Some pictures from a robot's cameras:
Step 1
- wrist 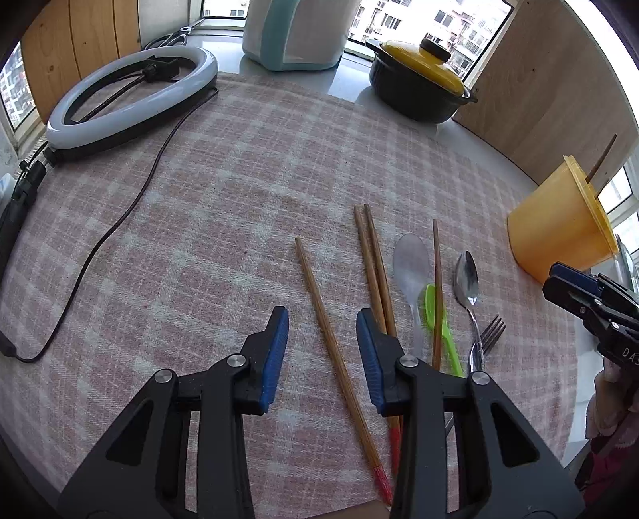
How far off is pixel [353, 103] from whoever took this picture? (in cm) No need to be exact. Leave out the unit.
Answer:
28
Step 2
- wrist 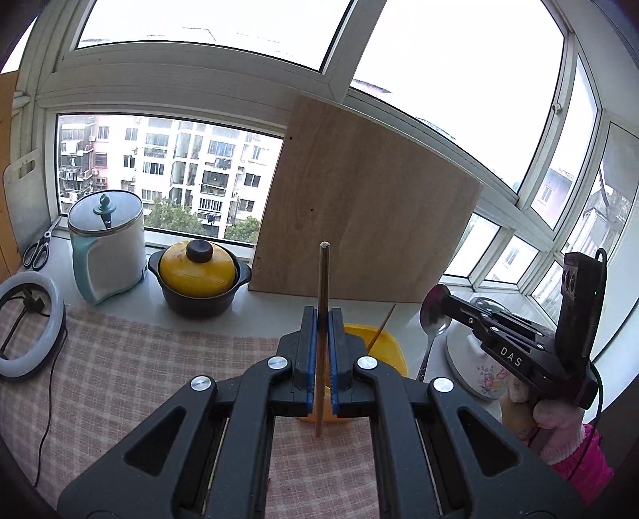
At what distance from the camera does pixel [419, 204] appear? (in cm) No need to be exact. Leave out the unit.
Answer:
54
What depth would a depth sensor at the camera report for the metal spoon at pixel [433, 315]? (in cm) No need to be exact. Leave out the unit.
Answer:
22
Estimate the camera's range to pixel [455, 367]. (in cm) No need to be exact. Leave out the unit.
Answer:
48
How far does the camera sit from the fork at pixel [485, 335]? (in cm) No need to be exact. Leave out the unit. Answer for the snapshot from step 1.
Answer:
18
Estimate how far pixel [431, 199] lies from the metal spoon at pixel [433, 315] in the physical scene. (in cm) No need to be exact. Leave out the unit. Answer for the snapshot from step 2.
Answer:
41
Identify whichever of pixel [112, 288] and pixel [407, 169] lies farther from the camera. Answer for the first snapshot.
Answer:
pixel [407, 169]
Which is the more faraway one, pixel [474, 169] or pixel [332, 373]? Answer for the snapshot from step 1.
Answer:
pixel [474, 169]
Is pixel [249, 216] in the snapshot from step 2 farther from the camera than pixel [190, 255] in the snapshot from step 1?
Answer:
yep
